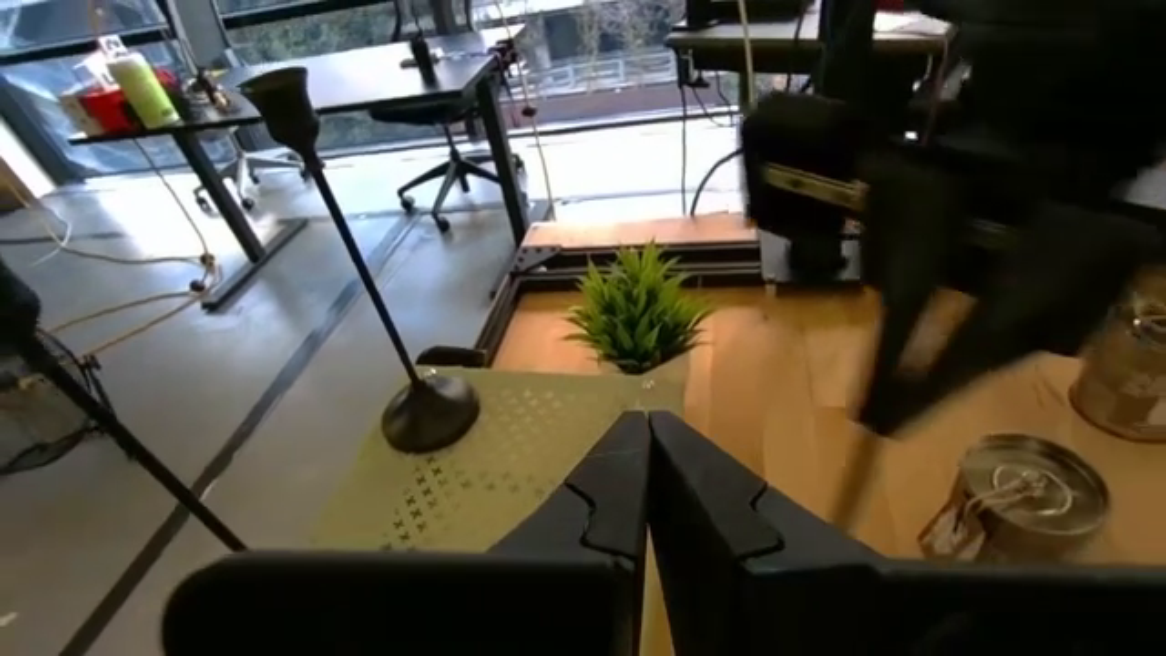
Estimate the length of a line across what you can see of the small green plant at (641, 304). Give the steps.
Actual size ≈ 10.0 cm
Opposite edges: (587, 344), (681, 275)
Size in pixels = √((681 − 587)² + (344 − 275)²) = 117 px
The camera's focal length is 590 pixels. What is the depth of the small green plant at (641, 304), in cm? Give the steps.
Distance = focal length × actual size ÷ size in pixels = 590 × 10.0 ÷ 117 = 50.4 cm
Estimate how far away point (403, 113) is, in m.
2.45
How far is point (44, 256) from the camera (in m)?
3.45
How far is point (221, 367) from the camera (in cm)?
232.4
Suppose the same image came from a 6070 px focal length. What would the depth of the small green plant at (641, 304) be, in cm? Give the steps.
Distance = focal length × actual size ÷ size in pixels = 6070 × 10.0 ÷ 117 = 518.8 cm
